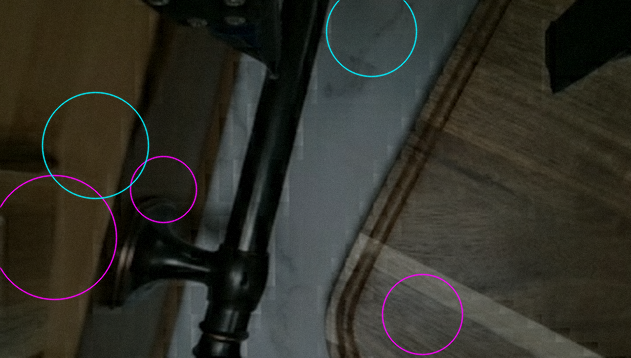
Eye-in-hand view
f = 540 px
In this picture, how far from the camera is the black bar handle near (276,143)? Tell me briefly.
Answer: Somewhere near 24.9cm.
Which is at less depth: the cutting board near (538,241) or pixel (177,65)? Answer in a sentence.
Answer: Pretty sure it's pixel (177,65).
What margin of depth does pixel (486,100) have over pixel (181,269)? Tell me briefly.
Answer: 5.6cm farther.
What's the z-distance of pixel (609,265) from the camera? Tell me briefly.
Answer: Somewhere near 29.7cm.
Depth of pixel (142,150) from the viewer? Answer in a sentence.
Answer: It's 22.6cm away.
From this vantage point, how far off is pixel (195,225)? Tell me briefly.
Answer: Roughly 32.3cm.
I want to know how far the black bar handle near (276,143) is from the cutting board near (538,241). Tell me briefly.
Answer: Best guess: 15.9cm.
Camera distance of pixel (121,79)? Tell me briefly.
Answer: Looks like 20.8cm.
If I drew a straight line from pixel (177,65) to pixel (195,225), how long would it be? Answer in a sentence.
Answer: The distance is about 11.3cm.
